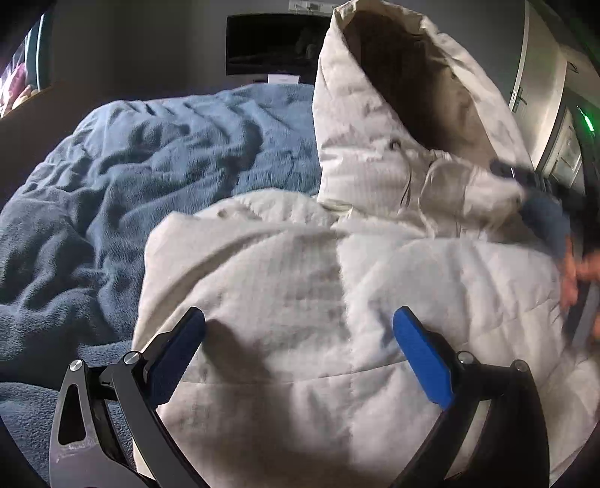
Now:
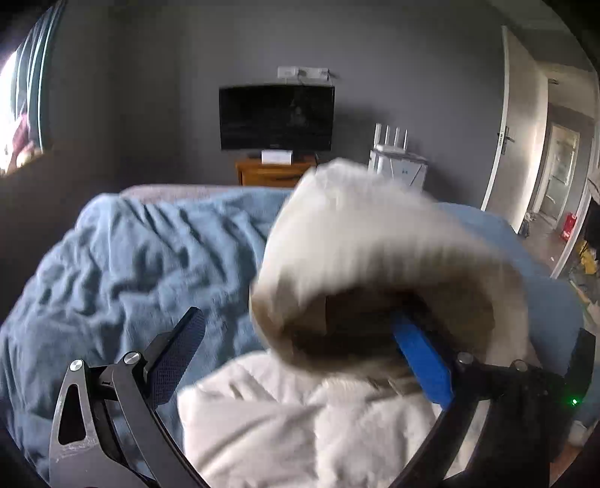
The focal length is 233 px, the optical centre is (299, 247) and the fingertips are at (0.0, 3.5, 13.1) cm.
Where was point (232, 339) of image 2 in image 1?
[230, 189]
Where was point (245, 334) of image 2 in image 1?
[247, 185]
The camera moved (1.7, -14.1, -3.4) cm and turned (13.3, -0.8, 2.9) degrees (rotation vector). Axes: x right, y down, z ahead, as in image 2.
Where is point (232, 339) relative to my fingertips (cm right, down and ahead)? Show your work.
Same point in image 1: (230, 189)
Lens distortion: too large to triangulate
Depth ≈ 31.8 cm
Right of the camera ≈ -10.1 cm
Down from the camera ≈ 13.8 cm
From the fingertips = (right, down, depth) - fingertips = (-10.1, 13.8, 31.8) - (0.0, 3.5, 13.1) = (-10.1, 10.3, 18.7) cm
Would the fingertips close on that exact spot? no
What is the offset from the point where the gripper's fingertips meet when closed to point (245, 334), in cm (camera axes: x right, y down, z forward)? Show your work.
Same point in image 1: (247, 185)
Lens distortion: too large to triangulate
Depth ≈ 32.8 cm
Right of the camera ≈ -8.2 cm
Down from the camera ≈ 13.3 cm
From the fingertips = (right, down, depth) - fingertips = (-8.2, 13.3, 32.8) - (0.0, 3.5, 13.1) = (-8.2, 9.8, 19.7) cm
Would the fingertips close on that exact spot? no
